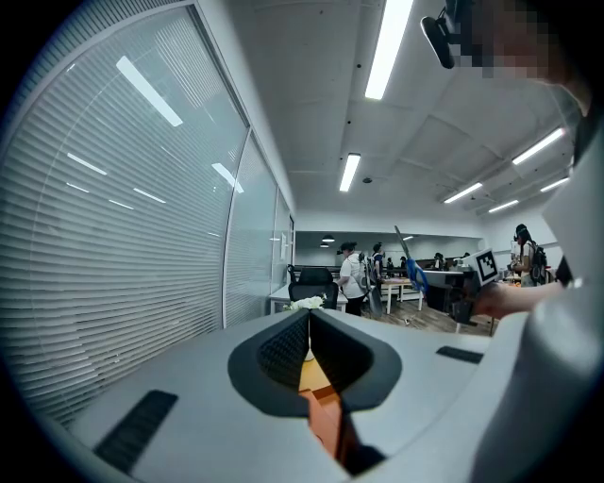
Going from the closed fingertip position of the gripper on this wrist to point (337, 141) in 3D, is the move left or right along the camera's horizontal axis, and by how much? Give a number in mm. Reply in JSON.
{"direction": "right", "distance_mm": 686}

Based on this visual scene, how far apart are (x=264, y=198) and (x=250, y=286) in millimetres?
1002

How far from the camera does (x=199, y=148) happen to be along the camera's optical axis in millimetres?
570

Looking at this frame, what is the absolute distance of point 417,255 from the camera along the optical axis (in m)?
5.317

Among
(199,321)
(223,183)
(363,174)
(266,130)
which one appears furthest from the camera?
(363,174)

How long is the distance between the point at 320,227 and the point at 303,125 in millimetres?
2644

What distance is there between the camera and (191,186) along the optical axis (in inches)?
22.27

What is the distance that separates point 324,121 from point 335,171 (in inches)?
61.28

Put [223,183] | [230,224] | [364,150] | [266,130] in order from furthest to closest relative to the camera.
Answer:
[364,150] → [266,130] → [230,224] → [223,183]

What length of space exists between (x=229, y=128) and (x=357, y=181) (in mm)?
4028

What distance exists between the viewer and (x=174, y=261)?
49.3cm

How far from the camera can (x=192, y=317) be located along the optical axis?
57.2 centimetres

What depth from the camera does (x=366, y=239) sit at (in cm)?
527.7

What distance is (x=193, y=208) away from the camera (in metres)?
0.603

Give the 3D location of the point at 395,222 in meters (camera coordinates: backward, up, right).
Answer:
(-3.979, 0.586, 2.899)

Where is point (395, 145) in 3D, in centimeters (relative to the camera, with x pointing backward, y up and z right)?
(-248.1, 211.3, 205.5)

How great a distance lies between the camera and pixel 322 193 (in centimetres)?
423.9

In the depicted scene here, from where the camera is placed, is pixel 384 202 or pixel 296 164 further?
pixel 384 202

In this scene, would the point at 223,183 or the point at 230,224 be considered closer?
the point at 223,183

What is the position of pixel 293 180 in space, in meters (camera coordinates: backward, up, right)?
(-3.432, 1.525, -0.252)

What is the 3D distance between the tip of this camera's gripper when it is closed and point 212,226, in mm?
859

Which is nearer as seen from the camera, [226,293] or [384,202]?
[226,293]

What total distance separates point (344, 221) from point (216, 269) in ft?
12.574

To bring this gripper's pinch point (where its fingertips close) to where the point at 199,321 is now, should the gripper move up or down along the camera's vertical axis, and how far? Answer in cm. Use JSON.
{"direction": "down", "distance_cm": 38.5}

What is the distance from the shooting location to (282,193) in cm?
245.8

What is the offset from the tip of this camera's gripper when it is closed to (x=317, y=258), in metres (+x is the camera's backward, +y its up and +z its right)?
(-5.187, -0.628, 0.539)

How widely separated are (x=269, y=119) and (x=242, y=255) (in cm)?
172.7
